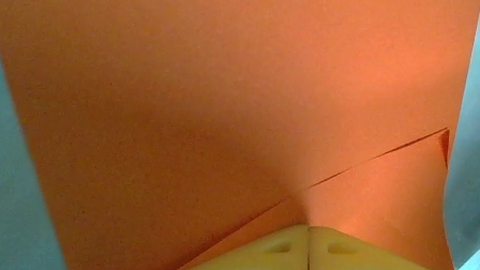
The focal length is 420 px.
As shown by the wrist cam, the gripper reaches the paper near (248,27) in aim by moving up.
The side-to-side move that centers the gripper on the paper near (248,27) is 10 millimetres left.
